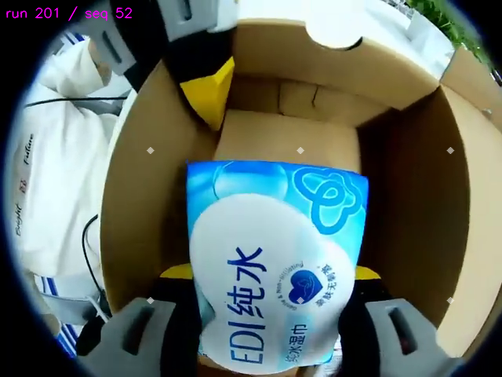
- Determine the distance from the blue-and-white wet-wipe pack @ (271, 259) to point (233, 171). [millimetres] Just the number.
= 43
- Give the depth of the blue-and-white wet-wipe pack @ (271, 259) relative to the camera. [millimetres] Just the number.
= 62
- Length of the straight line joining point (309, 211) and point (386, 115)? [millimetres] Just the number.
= 102
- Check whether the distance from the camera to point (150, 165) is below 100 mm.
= Yes.
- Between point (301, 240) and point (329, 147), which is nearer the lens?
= point (301, 240)
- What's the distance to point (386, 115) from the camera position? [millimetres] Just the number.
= 90
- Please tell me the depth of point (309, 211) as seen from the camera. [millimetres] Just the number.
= 70
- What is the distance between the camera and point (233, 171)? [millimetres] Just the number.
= 76
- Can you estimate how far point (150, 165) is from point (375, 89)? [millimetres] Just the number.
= 131
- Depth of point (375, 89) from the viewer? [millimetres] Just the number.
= 69
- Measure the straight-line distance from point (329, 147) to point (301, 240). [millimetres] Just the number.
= 94
